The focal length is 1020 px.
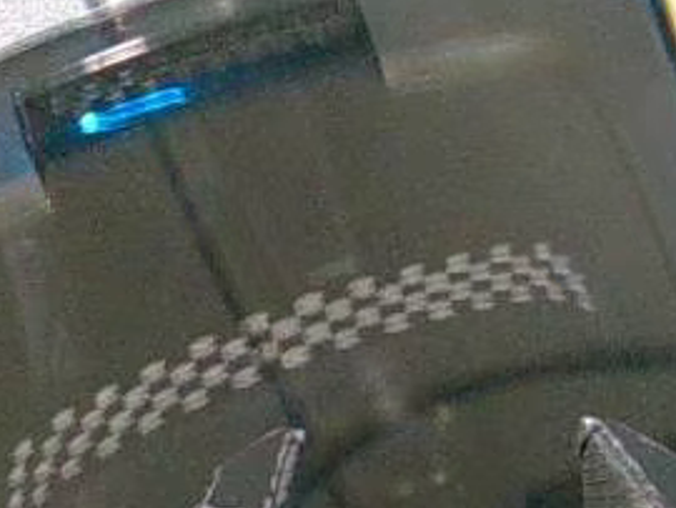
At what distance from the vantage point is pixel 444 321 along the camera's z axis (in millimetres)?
429

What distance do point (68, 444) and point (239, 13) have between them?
19.4 centimetres

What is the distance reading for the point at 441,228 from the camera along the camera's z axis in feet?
1.436

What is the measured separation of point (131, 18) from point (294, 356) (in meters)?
0.157

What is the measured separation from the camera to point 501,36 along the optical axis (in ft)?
1.517

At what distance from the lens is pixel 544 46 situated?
0.467m

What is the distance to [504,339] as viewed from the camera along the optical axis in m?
0.432

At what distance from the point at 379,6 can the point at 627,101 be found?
0.124 m

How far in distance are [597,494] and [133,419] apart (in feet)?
1.061

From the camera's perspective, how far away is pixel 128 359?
0.407 m

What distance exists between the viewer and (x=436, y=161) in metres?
0.443

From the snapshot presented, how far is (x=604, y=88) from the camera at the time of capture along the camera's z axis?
1.548 feet

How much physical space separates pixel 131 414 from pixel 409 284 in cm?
12.8

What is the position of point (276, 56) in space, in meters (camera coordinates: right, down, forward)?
(-0.027, -0.084, 0.435)

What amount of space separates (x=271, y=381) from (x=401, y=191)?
0.328ft

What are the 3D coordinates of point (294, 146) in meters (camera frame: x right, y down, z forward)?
(-0.020, -0.045, 0.431)

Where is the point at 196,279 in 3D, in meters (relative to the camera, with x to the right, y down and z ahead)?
(-0.060, 0.011, 0.416)

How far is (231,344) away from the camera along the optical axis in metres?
0.413
